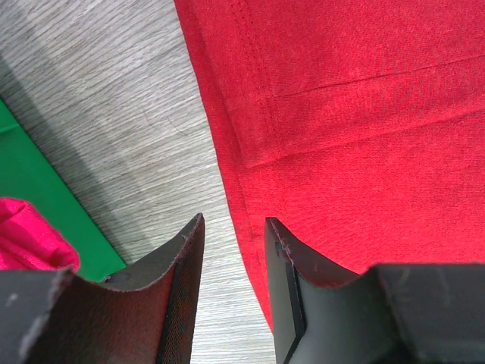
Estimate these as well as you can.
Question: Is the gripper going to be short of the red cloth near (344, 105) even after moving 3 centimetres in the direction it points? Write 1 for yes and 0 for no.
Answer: 1

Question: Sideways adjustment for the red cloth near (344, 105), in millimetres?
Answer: 54 right

